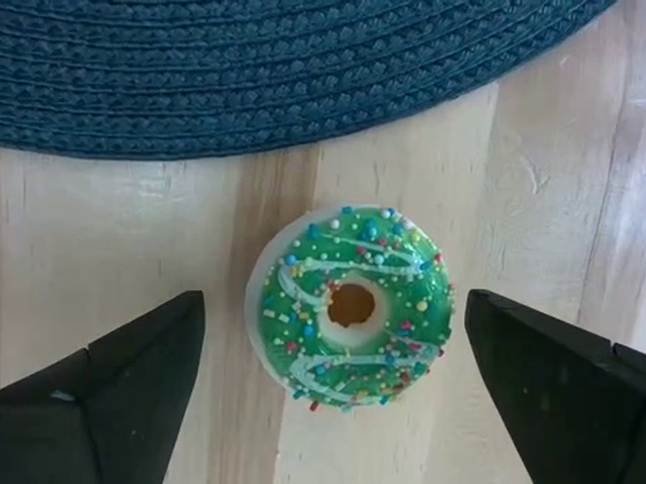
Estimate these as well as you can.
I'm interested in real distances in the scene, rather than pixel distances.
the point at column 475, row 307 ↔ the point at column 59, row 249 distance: 101 mm
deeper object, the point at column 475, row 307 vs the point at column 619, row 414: the point at column 475, row 307
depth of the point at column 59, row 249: 103 mm
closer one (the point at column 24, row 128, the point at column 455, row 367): the point at column 24, row 128
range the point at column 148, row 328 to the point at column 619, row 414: 78 mm
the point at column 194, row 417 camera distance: 116 mm
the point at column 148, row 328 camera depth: 81 mm
